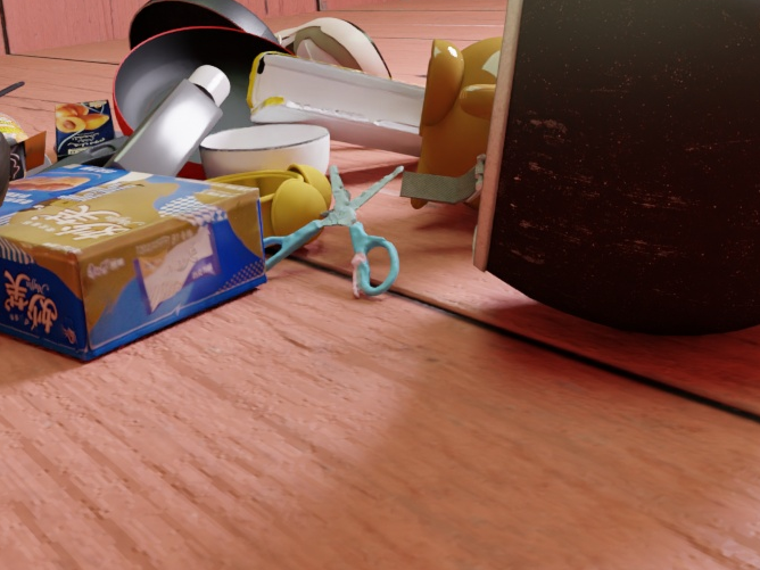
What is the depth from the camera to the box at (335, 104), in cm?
99.4
